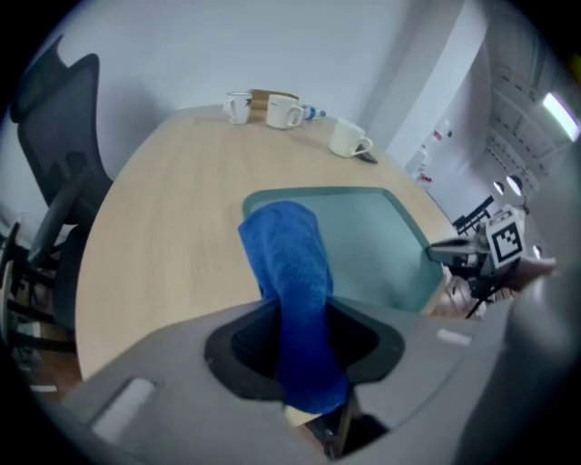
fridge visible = no
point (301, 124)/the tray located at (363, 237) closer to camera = tray located at (363, 237)
